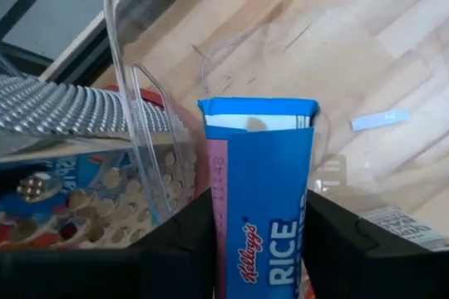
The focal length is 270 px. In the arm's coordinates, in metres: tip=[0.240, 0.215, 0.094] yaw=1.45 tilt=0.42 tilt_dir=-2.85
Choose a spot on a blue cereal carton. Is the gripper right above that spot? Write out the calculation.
Blue cereal carton: at (259, 191)
Going straight down, the gripper lands at: (259, 198)
Error right in the image ≈ 0.004 m
Error up in the image ≈ 0.009 m
Image right, in the arm's axes = (cos(yaw), sin(yaw)) = (cos(1.45), sin(1.45)) = (0.121, 0.993)
Image up, in the arm's axes = (-sin(yaw), cos(yaw)) = (-0.993, 0.121)
Move = error right × image right + error up × image up = 0.004 × (0.121, 0.993) + 0.009 × (-0.993, 0.121) = (-0.008, 0.005) m
New position = tip + move = (0.240, 0.215) + (-0.008, 0.005) = (0.232, 0.220) m
Length of the move = √((-0.008)² + 0.005²) = 0.009 m
Lined up (within 0.02 m)? 0.009 < 0.02, so yes
